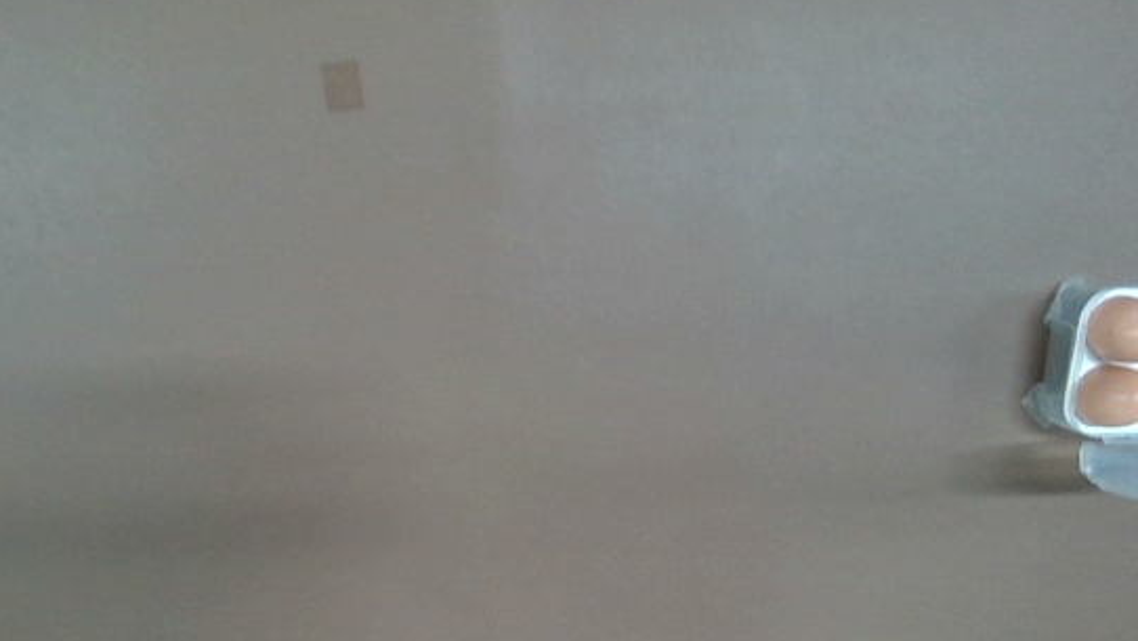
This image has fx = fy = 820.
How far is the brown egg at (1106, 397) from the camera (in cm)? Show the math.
Real size ≈ 3.8 cm
Edges: (1106, 366), (1106, 425)
Apparent size = 425 - 366 = 59 px
Depth = focal length × real size / apparent size = 820 × 3.8 / 59 = 52.8 cm
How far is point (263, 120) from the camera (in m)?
0.515
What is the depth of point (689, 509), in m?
0.582
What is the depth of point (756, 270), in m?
0.544
